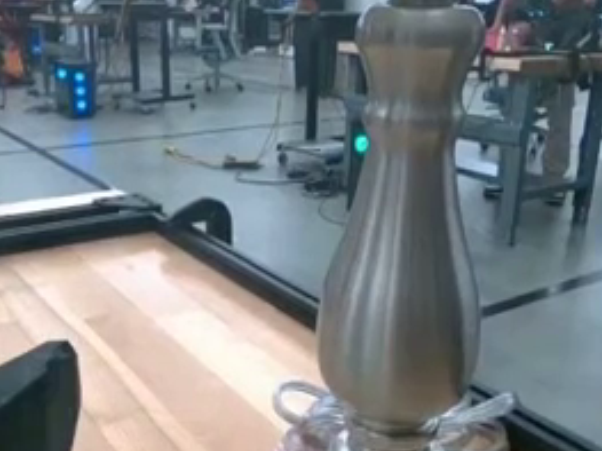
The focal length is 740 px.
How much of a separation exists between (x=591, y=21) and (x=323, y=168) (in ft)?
4.746

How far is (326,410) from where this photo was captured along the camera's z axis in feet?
1.251

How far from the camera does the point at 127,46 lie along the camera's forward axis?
523.4 cm

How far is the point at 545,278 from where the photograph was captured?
3013 millimetres

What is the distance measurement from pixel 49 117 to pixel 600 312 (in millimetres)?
3559

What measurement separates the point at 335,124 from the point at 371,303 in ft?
14.687

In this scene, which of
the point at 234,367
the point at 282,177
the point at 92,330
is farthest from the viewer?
the point at 282,177

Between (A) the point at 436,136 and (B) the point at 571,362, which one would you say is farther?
(B) the point at 571,362

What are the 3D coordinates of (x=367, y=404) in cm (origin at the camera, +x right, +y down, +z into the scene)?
(2.4, 6.6, 27.2)

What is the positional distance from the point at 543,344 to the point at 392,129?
235.8cm

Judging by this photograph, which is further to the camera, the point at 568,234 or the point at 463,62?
the point at 568,234

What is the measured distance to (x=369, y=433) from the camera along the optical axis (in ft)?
0.933

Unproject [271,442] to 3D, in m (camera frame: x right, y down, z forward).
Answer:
(-0.018, 0.130, 0.438)

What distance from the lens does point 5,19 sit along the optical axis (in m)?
4.799

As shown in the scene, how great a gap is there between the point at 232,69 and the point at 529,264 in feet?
9.496

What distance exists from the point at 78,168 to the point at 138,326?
141.20 inches

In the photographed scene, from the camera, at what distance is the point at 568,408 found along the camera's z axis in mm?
2055

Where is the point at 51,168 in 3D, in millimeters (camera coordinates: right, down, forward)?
(-1348, -306, 3967)

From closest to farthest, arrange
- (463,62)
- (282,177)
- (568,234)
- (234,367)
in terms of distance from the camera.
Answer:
(463,62)
(234,367)
(568,234)
(282,177)

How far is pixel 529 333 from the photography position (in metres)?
2.530

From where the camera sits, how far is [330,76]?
4.537 m

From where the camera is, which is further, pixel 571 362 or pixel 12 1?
pixel 12 1

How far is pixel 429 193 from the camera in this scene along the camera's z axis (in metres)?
0.249
